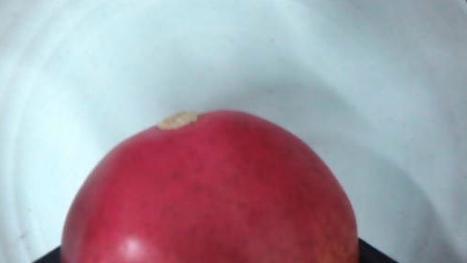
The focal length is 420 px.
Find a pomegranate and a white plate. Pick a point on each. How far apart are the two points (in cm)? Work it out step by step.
Pomegranate: at (209, 241), depth ≈ 8.3 cm
White plate: at (186, 21), depth ≈ 16.4 cm
Gap in the image plane ≈ 6.9 cm
Depth gap = 16.4 − 8.3 = 8.1 cm
Total distance = √(gap in the image plane² + depth gap²) = √(6.9² + 8.1²) = 10.6 cm
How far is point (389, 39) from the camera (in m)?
0.146
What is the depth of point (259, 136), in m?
0.099
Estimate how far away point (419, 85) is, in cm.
14.8
